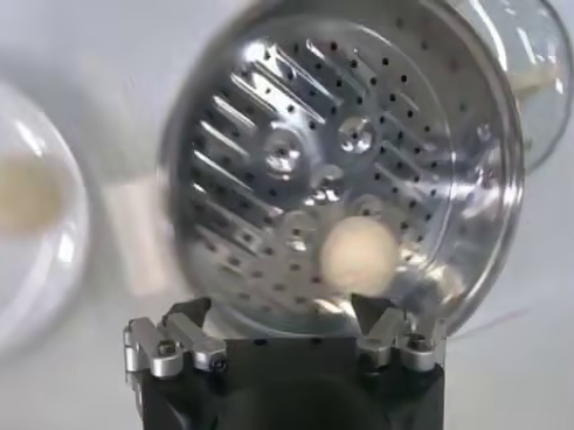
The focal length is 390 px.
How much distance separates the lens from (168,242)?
0.256 m

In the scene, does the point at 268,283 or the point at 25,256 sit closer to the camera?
the point at 268,283

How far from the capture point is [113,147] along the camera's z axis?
424mm

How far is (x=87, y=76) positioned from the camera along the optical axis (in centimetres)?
40.7

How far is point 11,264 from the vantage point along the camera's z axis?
394mm

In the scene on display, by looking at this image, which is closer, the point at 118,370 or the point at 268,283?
the point at 268,283

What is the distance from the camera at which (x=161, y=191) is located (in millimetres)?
252

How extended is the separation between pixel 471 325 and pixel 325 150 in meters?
0.446

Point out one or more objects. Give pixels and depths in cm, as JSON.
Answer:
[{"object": "tray", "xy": [281, 175], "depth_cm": 34.1}]

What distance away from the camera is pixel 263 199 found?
33.8 cm

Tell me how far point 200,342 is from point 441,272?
11.07 inches

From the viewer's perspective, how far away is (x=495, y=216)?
0.358 metres

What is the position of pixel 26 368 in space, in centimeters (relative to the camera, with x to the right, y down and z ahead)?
(-29.2, 17.2, 41.2)

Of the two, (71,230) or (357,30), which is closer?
(357,30)

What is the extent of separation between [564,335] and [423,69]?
60.8 centimetres

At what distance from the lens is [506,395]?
2.153ft

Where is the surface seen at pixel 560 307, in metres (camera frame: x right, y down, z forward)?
(0.482, 0.164, 0.690)

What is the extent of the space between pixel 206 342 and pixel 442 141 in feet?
1.072
